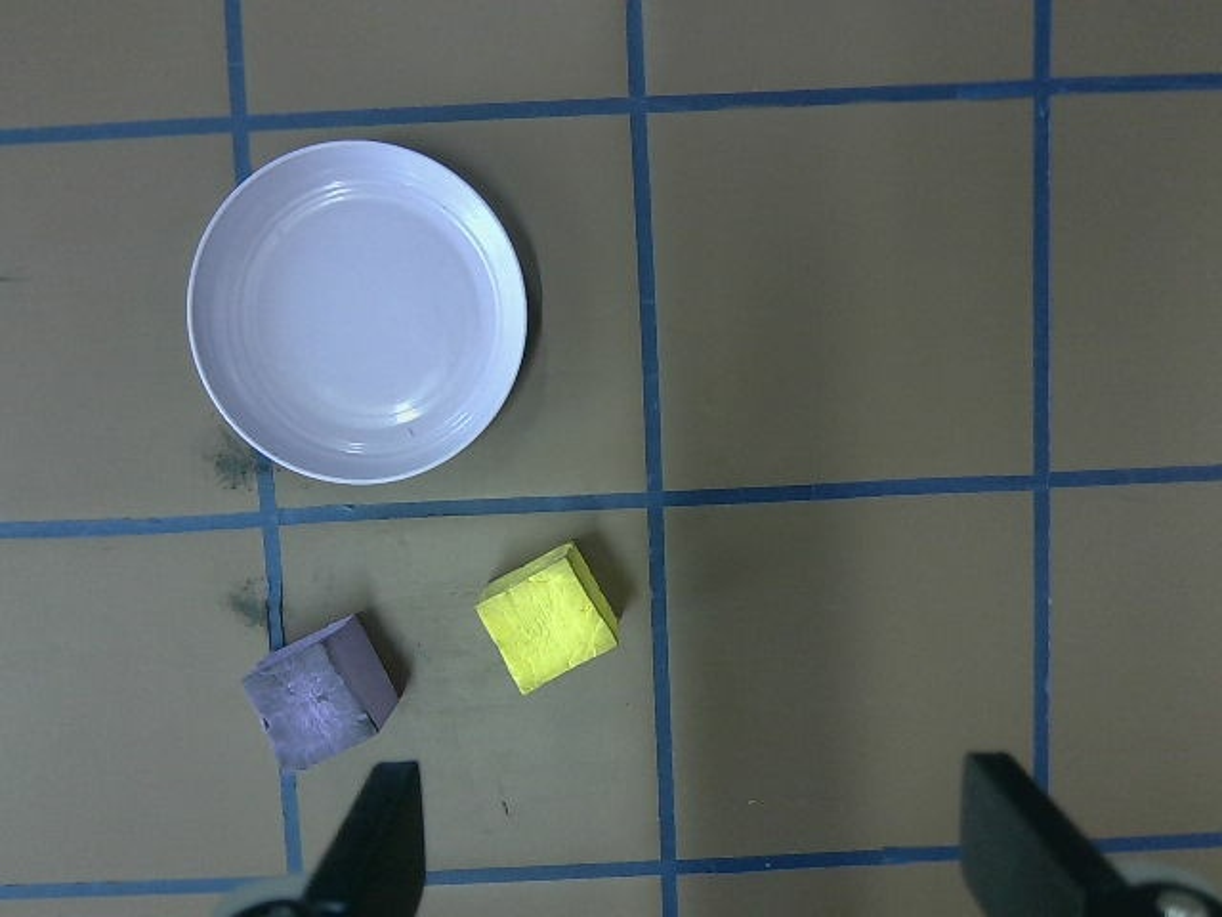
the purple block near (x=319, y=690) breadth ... 3.0 inches
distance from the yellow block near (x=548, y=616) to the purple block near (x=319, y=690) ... 5.4 inches
